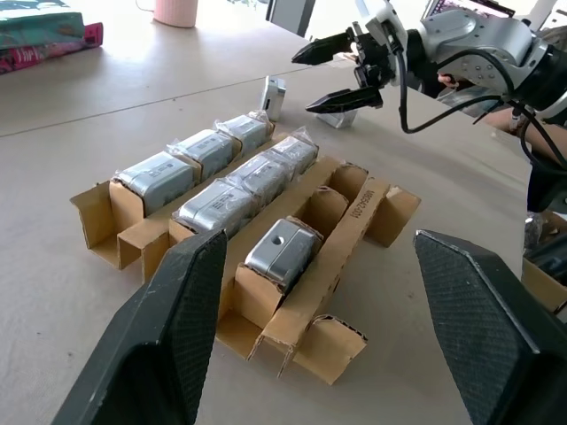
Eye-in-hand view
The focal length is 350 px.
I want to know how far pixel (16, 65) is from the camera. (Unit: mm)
318 mm
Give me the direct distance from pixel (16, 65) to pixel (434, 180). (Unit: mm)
429 mm
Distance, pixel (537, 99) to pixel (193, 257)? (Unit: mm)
435 mm
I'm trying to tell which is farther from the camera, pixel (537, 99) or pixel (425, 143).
Pixel (425, 143)
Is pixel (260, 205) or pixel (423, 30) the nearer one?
Pixel (260, 205)
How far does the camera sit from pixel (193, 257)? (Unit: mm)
77 mm
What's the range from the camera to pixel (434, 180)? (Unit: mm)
380 mm
